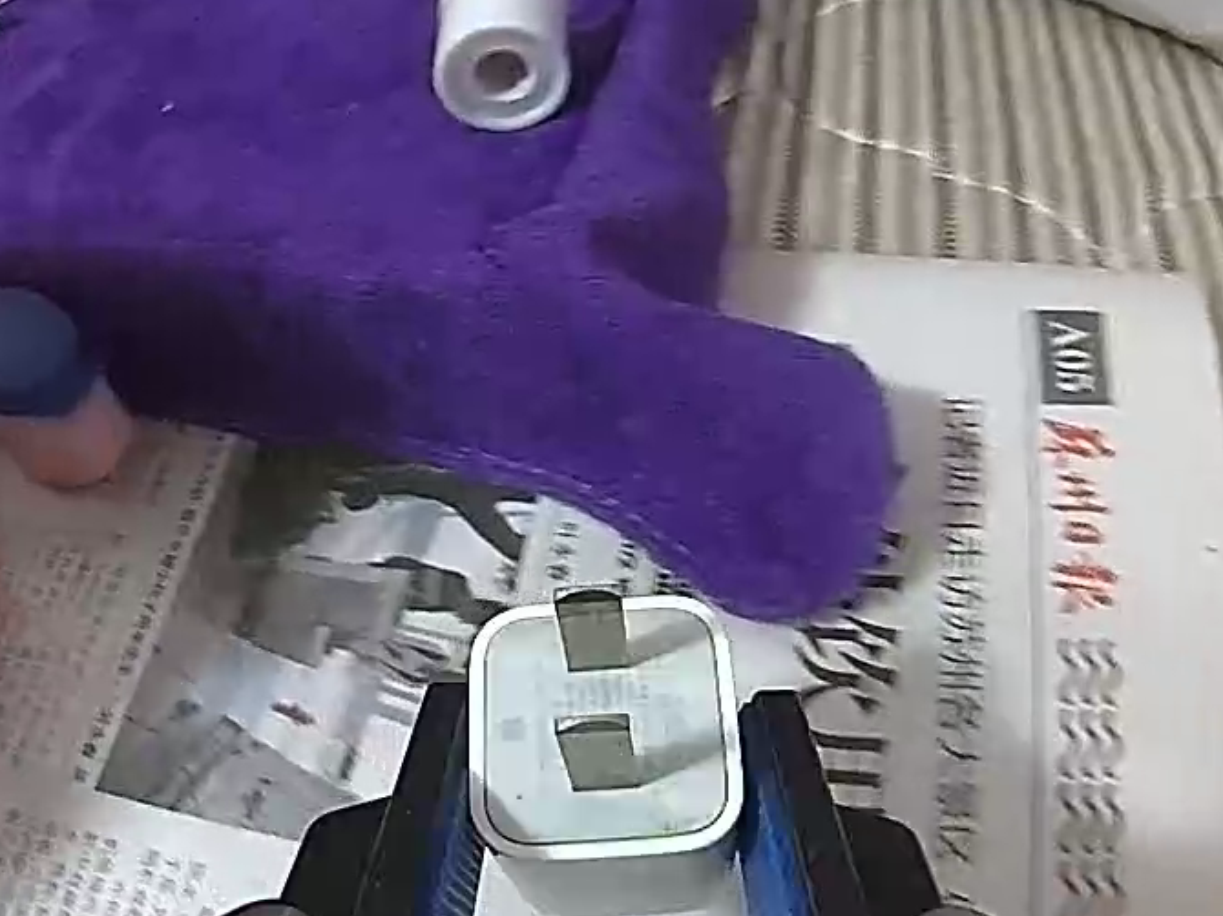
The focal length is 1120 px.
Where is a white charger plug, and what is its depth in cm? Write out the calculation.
Pixel: (605, 745)
Edge pixels: (469, 756), (739, 752)
Size in the image = sqrt((739 - 469)^2 + (756 - 752)^2) = 270 px
True size ≈ 2.6 cm
Distance from the camera = focal length * true size / size in the image = 1120 * 2.6 / 270 = 10.8 cm
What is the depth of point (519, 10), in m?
0.225
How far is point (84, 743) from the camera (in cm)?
16.3
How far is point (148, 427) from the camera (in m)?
0.204
